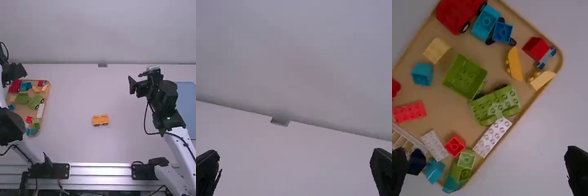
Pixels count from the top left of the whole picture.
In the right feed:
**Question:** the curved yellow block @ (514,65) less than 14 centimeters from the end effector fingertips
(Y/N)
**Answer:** N.

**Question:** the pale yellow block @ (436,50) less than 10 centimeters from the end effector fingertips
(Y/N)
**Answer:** N.

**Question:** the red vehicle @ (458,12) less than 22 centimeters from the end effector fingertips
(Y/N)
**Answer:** N.

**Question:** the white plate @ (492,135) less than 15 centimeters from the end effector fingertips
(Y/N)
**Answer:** N.

